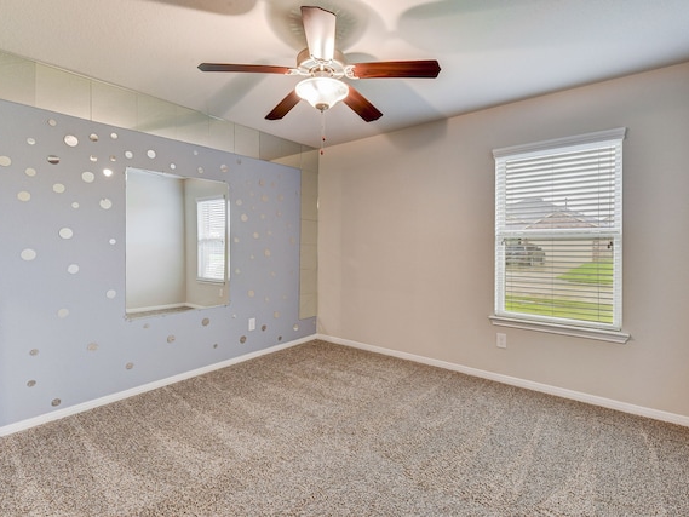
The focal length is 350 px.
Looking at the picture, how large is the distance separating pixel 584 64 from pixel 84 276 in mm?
3875

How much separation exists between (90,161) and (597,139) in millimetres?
3826

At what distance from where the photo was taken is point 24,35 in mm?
2170

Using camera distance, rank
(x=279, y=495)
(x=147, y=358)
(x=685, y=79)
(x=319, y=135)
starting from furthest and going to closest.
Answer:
(x=319, y=135) > (x=147, y=358) > (x=685, y=79) > (x=279, y=495)

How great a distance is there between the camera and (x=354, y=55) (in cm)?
233

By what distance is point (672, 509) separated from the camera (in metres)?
1.63

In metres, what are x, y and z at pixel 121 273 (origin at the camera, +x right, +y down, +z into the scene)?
(-1.78, 0.12, 2.84)

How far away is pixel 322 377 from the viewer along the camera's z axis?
3288 millimetres

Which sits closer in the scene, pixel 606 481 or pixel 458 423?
pixel 606 481

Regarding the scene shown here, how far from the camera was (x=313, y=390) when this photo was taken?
300 centimetres

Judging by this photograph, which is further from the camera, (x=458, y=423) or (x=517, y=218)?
(x=517, y=218)

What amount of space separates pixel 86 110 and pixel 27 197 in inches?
30.3

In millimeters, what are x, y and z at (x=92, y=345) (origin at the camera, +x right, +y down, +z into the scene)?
(-1905, 660, 2693)

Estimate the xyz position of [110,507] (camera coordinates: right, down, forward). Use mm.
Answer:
(-1091, 1167, 1661)

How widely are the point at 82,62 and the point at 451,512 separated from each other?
11.6 feet

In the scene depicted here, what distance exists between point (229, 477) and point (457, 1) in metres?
2.77

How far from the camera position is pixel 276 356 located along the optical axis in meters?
3.88

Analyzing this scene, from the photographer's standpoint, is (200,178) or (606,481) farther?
(200,178)

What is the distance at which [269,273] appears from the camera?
3992 millimetres

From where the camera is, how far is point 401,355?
12.5ft

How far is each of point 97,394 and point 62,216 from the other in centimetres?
135

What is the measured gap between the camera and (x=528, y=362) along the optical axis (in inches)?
118

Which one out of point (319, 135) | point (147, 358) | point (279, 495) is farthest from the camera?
point (319, 135)
